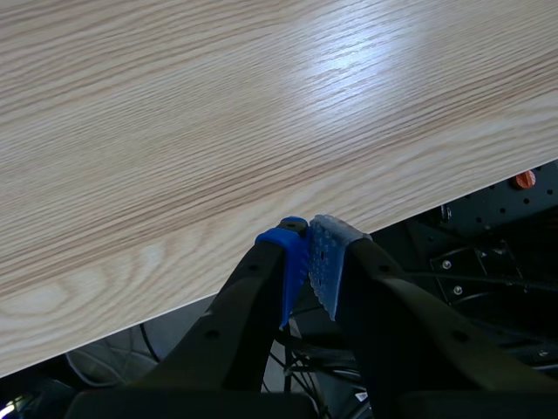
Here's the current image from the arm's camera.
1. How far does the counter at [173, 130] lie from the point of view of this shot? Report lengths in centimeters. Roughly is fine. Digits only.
18
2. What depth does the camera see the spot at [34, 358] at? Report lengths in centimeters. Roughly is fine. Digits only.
17
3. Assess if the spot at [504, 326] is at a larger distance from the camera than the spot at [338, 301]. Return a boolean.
True
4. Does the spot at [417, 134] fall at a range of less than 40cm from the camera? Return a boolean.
True
